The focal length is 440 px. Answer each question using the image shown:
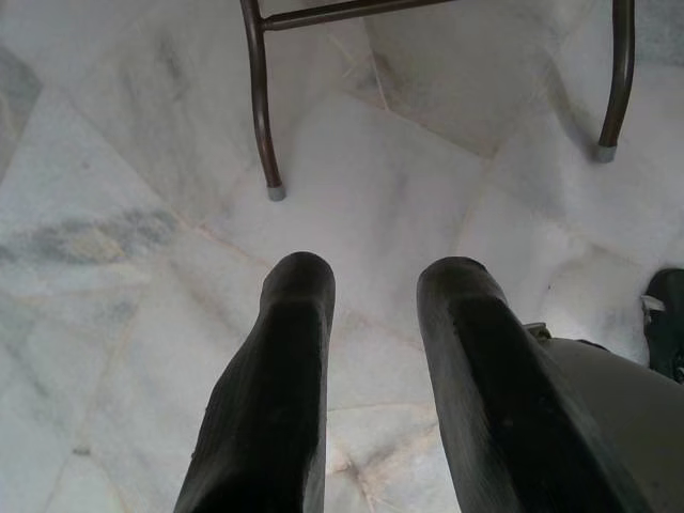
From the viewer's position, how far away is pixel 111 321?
2.200 ft

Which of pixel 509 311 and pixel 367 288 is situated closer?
pixel 509 311

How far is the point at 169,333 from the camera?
0.658 meters

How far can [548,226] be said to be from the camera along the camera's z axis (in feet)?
1.901

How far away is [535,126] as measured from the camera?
580 mm

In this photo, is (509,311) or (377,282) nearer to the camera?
(509,311)

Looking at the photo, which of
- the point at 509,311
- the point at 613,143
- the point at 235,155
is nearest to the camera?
the point at 509,311

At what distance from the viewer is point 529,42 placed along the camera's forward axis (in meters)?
0.579

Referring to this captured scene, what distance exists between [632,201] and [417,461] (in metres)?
0.455

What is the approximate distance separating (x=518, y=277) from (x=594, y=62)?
11.79 inches

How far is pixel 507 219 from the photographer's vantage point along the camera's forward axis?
1.925ft

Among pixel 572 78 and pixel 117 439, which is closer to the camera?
pixel 572 78

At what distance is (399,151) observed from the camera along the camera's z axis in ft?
1.985

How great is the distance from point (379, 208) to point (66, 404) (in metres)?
0.578

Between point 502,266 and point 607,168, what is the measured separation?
0.612ft

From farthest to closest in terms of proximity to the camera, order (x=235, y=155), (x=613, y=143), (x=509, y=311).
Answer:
(x=235, y=155) → (x=613, y=143) → (x=509, y=311)

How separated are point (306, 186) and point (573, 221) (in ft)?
1.201

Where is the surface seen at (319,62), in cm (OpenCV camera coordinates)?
(-3.6, -27.6, 61.8)

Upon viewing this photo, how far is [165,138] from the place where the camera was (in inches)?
25.75

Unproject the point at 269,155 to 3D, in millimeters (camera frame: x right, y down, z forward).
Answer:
(-97, -132, 571)

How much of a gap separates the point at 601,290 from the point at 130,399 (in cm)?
69.9

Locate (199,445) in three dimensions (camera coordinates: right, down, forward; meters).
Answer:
(-0.023, 0.030, 0.068)

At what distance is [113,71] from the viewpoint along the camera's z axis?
26.18 inches
